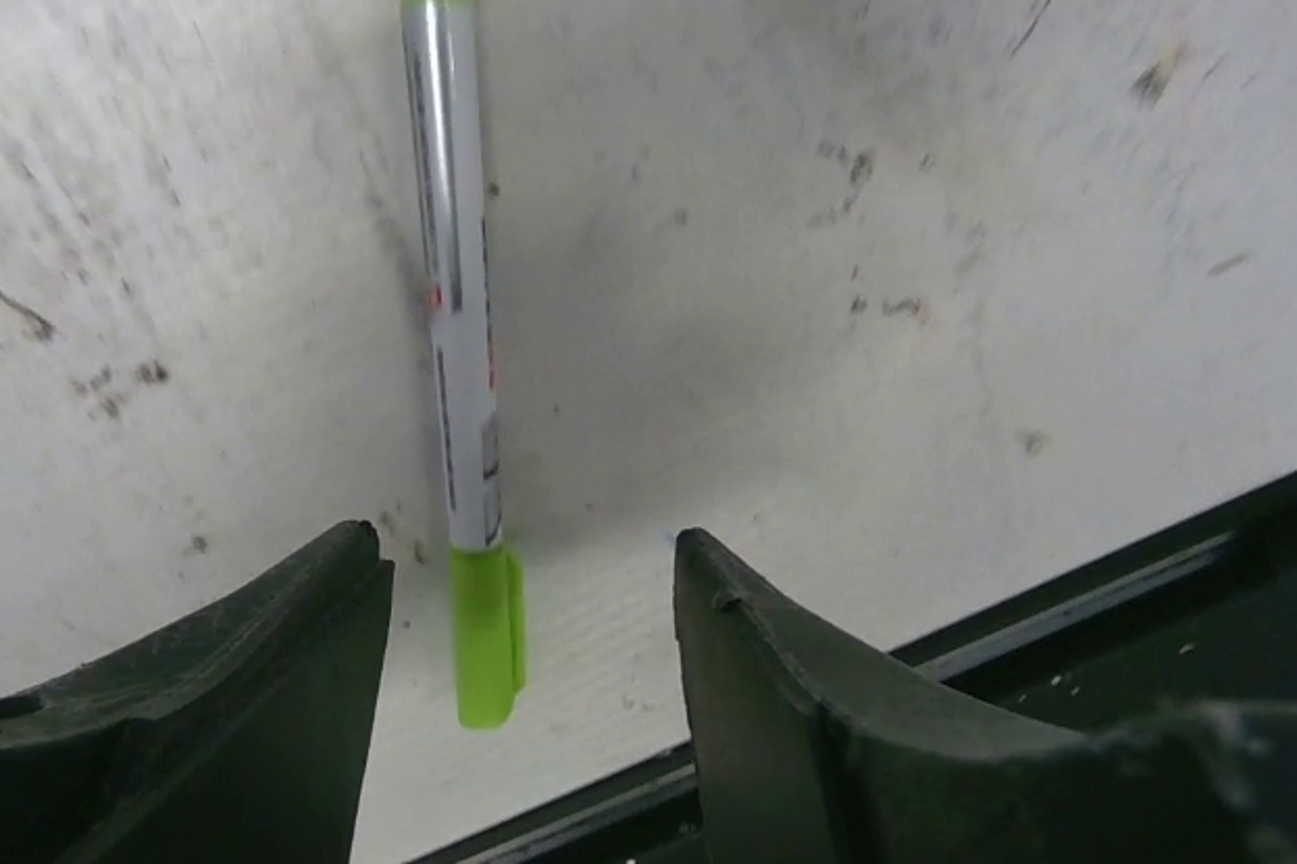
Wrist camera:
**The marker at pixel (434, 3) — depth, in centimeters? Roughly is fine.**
Approx. 14 centimeters.

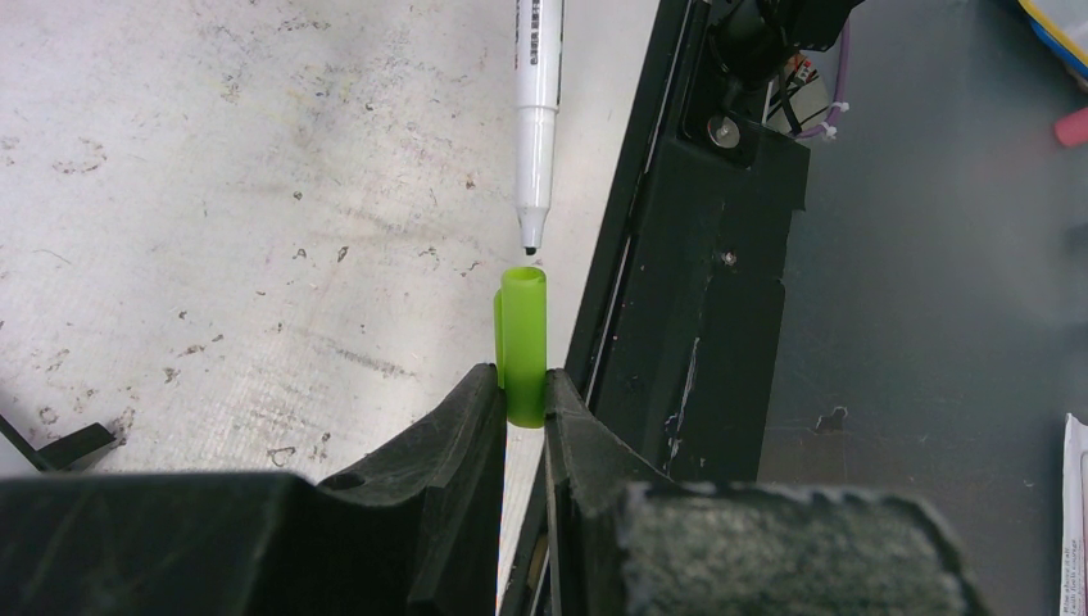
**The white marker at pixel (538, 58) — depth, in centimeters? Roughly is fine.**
Approx. 11 centimeters.

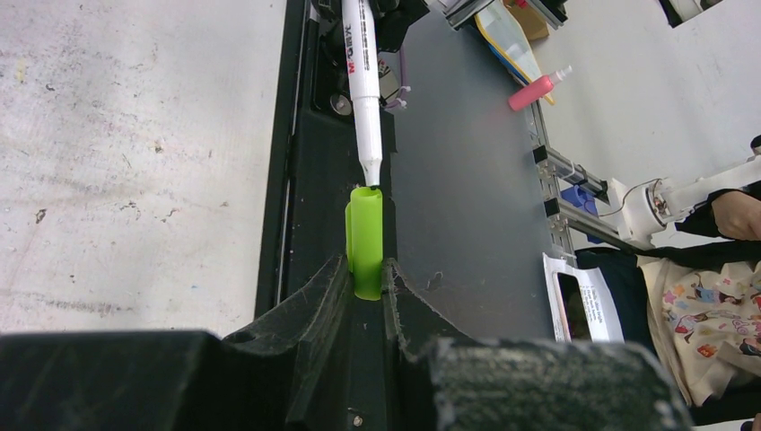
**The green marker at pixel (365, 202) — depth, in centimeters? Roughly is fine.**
Approx. 13 centimeters.

